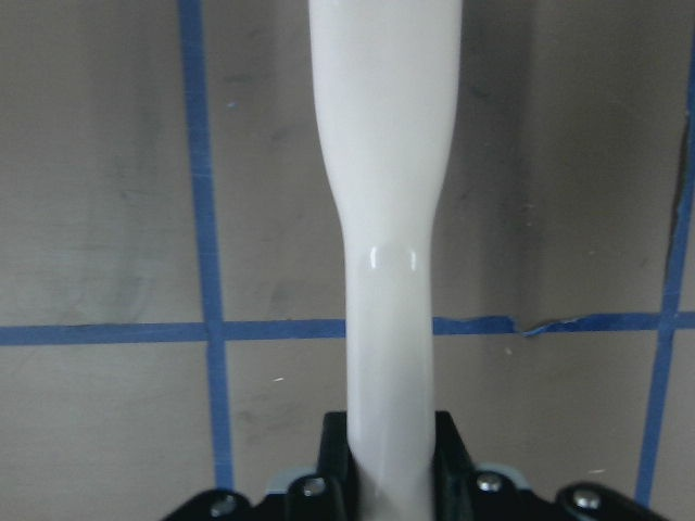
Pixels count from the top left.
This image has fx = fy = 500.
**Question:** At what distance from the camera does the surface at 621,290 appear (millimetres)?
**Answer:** 262

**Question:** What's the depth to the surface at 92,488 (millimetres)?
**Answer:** 266

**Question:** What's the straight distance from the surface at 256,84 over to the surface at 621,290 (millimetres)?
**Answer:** 210

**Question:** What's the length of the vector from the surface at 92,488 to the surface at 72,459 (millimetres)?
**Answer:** 20

